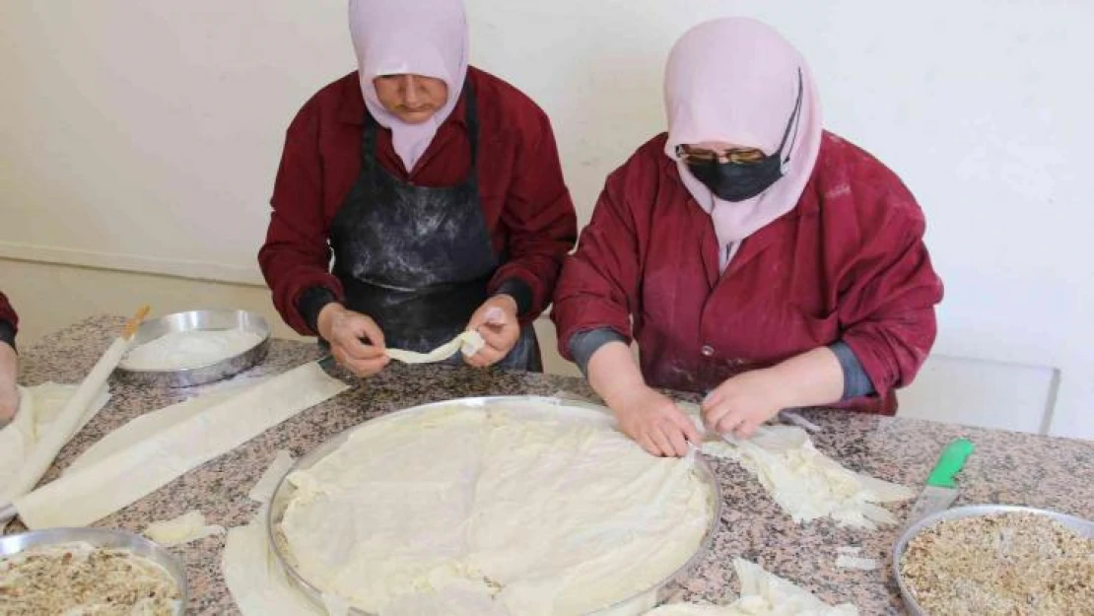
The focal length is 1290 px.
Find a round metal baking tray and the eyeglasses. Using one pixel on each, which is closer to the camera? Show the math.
Round metal baking tray: at (199, 325), depth ≈ 231.4 cm
Eyeglasses: at (719, 156), depth ≈ 191.3 cm
Depths: 191.3 < 231.4
Answer: eyeglasses
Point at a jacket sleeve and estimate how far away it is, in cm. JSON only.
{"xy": [298, 227], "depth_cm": 226.9}
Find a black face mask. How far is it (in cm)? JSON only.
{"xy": [747, 172], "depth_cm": 191.2}
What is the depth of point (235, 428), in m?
1.973
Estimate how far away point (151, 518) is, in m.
1.764
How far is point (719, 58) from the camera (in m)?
1.885
